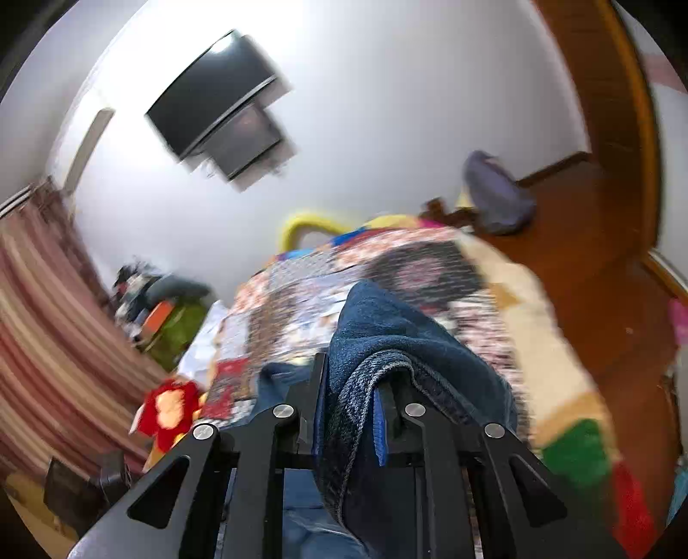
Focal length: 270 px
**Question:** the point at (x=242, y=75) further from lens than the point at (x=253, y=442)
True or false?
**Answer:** True.

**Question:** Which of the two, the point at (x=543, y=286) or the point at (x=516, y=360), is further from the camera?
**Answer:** point at (x=543, y=286)

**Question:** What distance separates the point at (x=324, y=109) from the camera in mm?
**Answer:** 1173

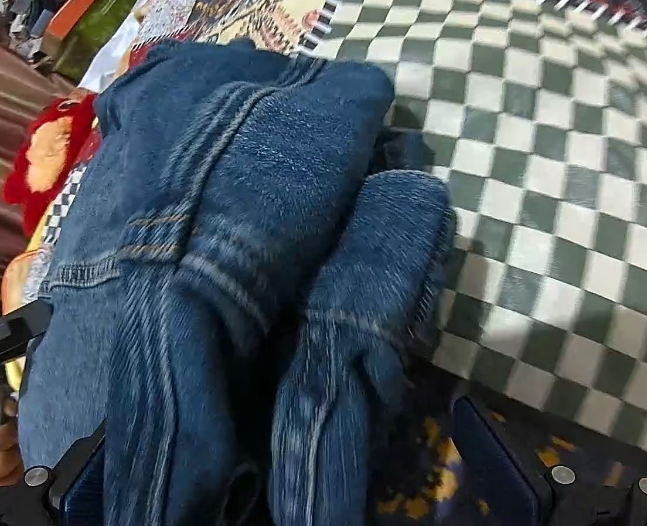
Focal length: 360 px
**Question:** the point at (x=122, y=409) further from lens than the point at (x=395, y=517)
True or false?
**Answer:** False.

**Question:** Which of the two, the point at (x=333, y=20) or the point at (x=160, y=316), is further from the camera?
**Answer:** point at (x=333, y=20)

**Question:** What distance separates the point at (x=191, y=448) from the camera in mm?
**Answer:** 63

